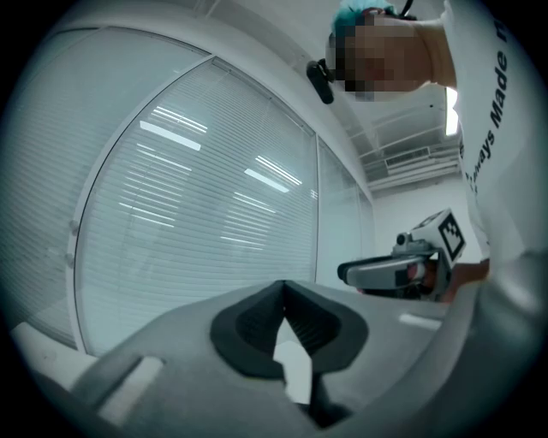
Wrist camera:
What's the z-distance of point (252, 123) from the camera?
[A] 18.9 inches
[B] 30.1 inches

B

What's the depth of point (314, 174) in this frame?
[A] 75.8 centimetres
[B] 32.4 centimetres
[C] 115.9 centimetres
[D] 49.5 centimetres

C

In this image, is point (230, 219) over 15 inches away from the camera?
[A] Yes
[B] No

A

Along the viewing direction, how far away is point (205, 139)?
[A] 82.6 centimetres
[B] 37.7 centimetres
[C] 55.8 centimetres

C

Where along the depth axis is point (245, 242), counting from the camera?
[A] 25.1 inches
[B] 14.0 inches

A

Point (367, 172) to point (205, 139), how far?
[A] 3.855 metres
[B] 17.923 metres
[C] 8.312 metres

A

